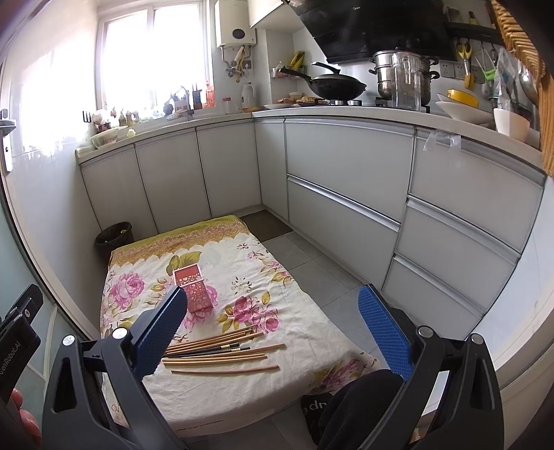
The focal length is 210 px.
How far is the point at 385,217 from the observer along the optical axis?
685mm

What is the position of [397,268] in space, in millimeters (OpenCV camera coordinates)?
(459, 146, 687)

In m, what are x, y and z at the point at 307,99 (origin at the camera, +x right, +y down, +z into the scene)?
(0.242, -0.906, 1.282)

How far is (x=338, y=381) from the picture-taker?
0.420 meters

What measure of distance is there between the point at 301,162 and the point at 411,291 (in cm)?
77.7

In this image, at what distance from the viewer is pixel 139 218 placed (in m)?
1.209

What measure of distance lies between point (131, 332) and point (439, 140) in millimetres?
656

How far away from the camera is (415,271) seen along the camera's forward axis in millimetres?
613

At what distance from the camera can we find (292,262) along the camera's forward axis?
1.157m

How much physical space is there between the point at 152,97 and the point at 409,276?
2.182m

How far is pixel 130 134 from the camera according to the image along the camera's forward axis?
3.891ft

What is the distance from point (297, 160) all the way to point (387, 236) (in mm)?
602

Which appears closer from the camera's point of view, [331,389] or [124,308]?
[331,389]

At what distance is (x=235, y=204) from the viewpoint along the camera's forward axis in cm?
155.5

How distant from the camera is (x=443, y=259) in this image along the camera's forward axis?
0.500 meters

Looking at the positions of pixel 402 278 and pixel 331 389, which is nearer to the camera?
pixel 331 389

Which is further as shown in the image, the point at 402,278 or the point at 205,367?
the point at 402,278

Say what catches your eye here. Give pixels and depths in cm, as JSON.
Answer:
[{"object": "empty pink perforated square holder", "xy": [194, 289], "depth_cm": 48.8}]
